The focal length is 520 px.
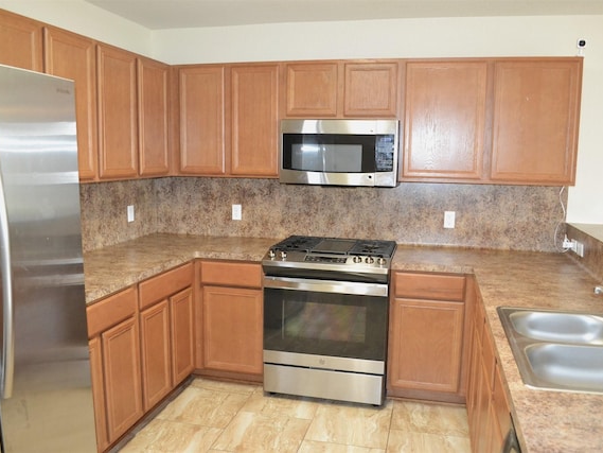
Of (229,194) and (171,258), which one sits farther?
(229,194)

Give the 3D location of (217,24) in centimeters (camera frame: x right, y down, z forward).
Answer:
(-59, -141, 366)

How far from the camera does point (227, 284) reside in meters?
3.29

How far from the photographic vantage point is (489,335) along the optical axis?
2028 mm

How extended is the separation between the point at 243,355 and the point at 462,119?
2004mm

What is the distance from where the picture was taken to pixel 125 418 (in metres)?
2.66

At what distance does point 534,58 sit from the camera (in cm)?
299

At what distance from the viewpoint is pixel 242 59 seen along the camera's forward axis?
3706 millimetres

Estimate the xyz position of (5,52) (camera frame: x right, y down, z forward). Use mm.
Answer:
(-1217, -716, 2174)

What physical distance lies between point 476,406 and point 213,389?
65.9 inches

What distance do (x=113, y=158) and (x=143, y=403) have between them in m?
1.35

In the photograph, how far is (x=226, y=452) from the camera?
2.65 meters

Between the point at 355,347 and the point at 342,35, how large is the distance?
6.74 ft

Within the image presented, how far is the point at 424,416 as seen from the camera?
3.02 meters

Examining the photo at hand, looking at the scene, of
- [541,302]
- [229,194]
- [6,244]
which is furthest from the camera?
[229,194]

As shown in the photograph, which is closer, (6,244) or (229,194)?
(6,244)

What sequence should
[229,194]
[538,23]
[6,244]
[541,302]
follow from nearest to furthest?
[6,244], [541,302], [538,23], [229,194]

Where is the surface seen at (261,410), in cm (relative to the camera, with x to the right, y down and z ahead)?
(-24, 109, 310)

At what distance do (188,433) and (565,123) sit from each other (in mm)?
2757

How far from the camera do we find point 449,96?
10.2ft

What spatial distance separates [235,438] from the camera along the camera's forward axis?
9.12 feet

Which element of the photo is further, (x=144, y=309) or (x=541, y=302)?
(x=144, y=309)

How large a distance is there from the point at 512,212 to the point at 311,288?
145 centimetres
